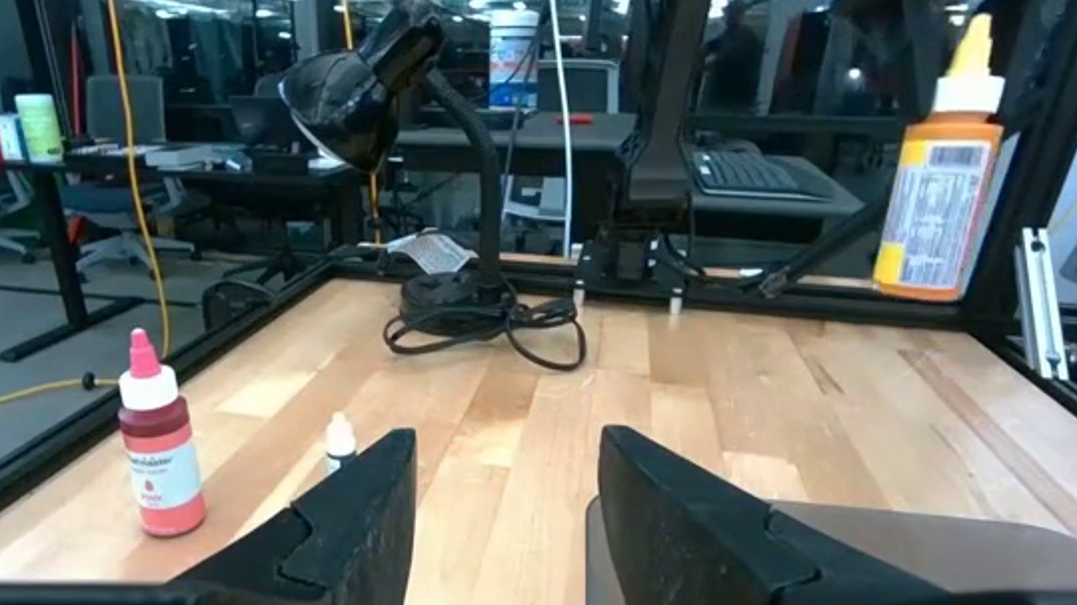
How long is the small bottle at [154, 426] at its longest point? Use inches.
~4.6 inches
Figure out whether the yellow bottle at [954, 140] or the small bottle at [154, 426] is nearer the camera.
The yellow bottle
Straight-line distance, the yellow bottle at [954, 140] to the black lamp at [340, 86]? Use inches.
~19.2 inches
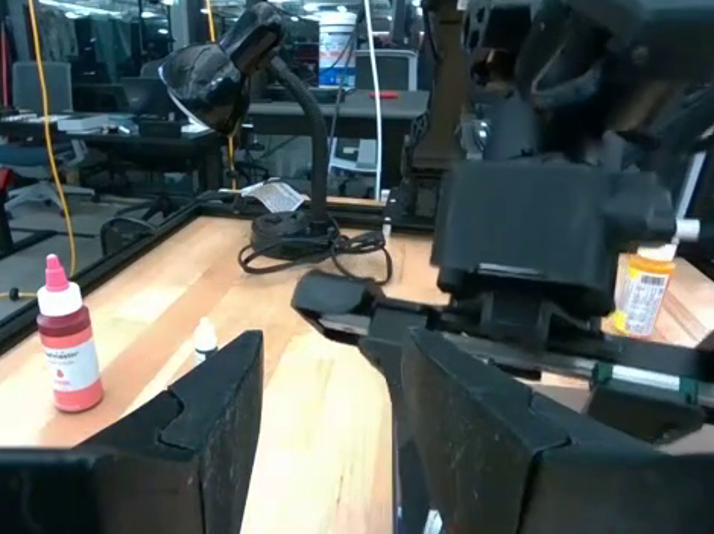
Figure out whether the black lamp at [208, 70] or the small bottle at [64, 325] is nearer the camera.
The small bottle
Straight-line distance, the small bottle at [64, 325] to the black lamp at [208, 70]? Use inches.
~15.6 inches
